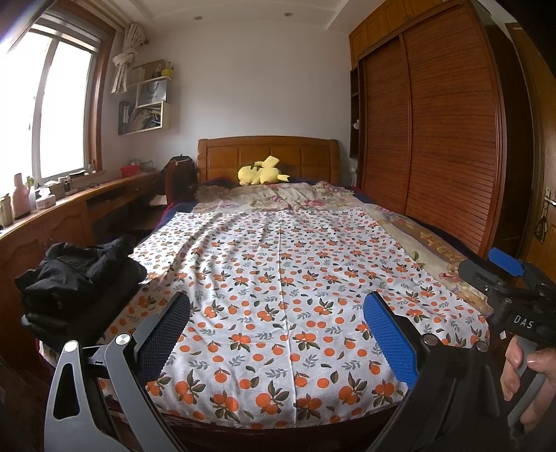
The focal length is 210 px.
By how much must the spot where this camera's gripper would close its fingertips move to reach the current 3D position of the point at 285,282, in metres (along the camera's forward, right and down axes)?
(0.492, 0.025, 0.108)

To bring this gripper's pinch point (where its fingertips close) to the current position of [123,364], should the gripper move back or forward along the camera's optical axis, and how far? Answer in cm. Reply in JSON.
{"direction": "back", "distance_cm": 8.1}

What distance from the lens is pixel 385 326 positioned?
8.6 cm

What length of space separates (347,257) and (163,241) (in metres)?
0.795

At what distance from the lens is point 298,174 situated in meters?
2.085

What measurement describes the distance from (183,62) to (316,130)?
1707mm

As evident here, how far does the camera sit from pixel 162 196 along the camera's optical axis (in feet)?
5.509

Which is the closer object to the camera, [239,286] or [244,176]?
[239,286]

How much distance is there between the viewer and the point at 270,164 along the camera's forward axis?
1932 mm

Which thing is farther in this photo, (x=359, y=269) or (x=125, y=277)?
(x=359, y=269)

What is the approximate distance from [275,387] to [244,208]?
120.7 centimetres

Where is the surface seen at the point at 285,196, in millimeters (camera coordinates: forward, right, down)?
(1711, 66, -302)

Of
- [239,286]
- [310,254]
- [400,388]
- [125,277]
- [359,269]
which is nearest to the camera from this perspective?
[400,388]

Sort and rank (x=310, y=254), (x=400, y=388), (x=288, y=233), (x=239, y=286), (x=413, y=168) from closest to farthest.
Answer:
(x=400, y=388)
(x=239, y=286)
(x=310, y=254)
(x=288, y=233)
(x=413, y=168)

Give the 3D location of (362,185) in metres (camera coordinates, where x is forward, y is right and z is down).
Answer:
(1.864, 0.801, -0.456)

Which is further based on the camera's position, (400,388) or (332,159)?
(332,159)

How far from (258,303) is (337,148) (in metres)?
2.038

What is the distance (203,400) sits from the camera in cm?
25.8

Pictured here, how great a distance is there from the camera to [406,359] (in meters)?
0.063

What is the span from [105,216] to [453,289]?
1863 mm

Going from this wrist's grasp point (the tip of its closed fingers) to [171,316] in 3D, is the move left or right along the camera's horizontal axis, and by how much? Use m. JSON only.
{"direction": "left", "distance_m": 0.049}

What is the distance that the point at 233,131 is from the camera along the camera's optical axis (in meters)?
1.995

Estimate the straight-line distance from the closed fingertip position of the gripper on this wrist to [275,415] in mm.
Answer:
279

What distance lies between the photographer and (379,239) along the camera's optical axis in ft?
2.909

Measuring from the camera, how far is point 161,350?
0.073 m

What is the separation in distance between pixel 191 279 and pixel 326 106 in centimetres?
219.1

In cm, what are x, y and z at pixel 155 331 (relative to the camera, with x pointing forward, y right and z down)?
(7.3, -5.1, 4.1)
